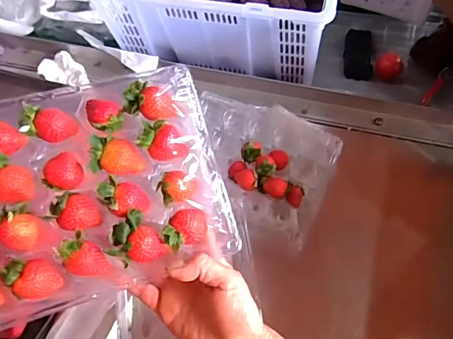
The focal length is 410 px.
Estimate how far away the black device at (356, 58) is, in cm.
75.5
